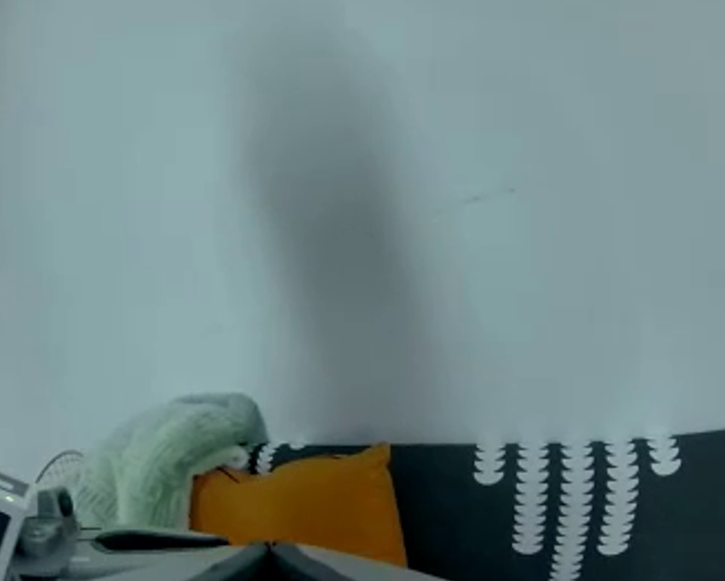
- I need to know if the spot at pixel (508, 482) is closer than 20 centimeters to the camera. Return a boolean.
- false
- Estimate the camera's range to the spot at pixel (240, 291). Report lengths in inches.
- 23.7 inches
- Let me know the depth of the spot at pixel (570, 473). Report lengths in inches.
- 17.2 inches
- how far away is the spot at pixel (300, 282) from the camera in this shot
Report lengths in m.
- 0.559 meters
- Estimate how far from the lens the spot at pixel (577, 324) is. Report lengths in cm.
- 44.3 centimeters
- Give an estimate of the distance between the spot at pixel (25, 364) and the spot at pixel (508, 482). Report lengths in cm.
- 160.0 centimeters
